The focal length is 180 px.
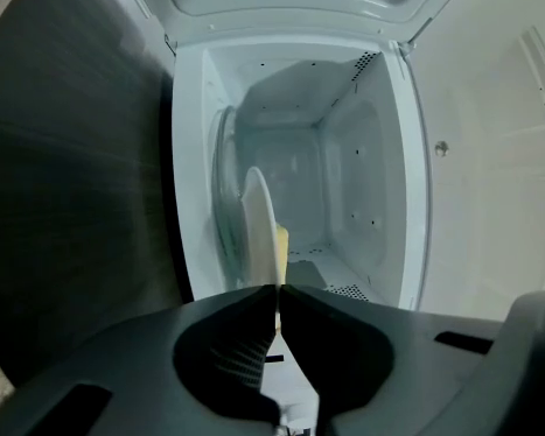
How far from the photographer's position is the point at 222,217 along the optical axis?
0.500ft

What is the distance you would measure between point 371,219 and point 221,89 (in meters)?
0.263

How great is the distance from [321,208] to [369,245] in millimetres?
171

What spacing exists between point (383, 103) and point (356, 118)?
7.2 centimetres

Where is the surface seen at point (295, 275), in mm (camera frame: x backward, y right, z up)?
(-283, 38, -95)

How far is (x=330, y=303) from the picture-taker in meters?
0.075

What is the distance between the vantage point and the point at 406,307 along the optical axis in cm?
15.7

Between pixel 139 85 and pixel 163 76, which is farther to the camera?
pixel 163 76

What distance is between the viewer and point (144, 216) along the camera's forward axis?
0.122 metres

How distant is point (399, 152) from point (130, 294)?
249 mm

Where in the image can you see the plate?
(257, 225)

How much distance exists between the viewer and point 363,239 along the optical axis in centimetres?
25.8

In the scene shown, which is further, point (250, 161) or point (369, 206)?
point (250, 161)

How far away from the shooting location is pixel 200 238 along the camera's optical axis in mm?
138

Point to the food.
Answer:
[283, 246]

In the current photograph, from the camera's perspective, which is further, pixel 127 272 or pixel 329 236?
pixel 329 236

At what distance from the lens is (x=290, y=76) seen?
0.620 feet

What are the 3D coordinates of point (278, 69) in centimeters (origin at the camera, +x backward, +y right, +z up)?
(-17.1, 0.7, 18.0)

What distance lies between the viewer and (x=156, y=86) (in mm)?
122
